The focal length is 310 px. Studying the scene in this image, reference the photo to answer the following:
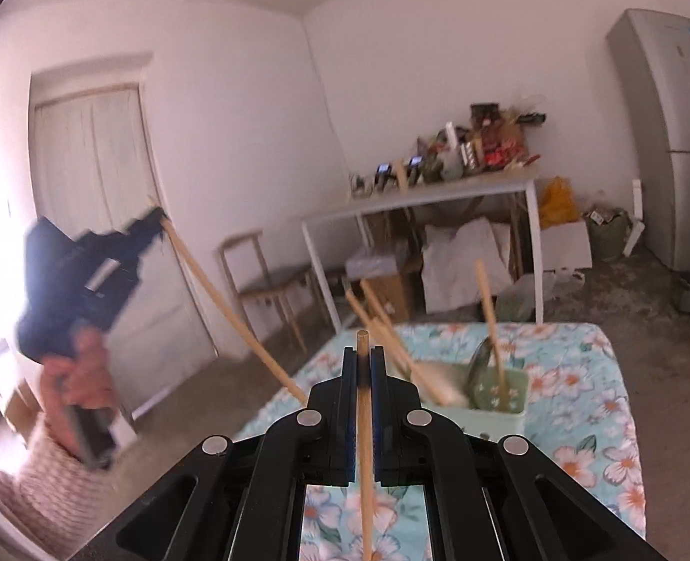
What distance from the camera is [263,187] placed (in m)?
2.081

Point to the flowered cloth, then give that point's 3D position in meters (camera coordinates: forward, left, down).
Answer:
(585, 404), at (0.278, -0.303, 0.160)

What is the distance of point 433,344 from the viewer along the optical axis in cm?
52.2

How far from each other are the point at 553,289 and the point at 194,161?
7.032ft

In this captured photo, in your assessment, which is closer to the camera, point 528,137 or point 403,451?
point 403,451

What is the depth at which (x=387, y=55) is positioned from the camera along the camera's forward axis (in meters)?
2.062

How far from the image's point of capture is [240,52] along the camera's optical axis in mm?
1829

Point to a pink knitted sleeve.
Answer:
(45,499)

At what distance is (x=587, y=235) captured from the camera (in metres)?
1.440

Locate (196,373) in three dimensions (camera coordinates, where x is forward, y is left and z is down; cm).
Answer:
(178.8, 98.6, 60.2)

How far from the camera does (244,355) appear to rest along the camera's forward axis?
1870 mm

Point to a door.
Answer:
[105,179]

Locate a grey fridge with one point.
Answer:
(680, 129)

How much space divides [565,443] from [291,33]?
130.32 inches

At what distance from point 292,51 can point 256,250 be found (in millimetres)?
1926

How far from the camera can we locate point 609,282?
131.2 centimetres

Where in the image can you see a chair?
(265, 279)

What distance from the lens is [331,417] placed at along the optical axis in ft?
0.272

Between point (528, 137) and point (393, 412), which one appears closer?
point (393, 412)

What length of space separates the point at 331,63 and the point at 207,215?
1878 millimetres

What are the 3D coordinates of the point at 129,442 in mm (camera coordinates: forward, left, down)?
(1168, 1170, 848)

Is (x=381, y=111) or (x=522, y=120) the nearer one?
(x=522, y=120)

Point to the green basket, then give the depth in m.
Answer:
(505, 404), 0.227 m
